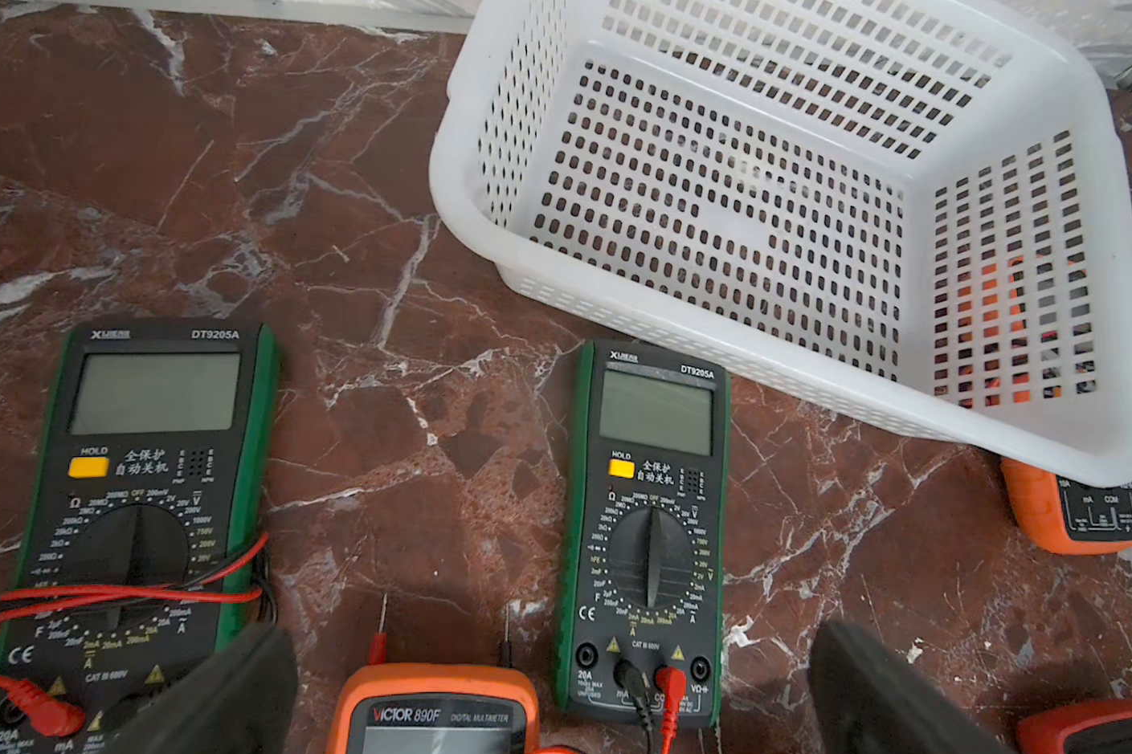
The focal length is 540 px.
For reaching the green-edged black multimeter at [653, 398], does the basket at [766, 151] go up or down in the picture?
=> Down.
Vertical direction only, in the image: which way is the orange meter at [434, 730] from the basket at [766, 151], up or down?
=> Down.
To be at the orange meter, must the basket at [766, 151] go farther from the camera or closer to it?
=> Closer.
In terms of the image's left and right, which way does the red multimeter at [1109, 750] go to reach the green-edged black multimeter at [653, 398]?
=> Left.
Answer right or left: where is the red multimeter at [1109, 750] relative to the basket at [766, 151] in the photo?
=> Right.
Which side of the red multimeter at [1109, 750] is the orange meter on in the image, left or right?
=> Left.
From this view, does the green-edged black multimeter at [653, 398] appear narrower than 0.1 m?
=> Yes.
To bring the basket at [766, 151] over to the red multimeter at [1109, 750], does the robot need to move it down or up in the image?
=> Down.
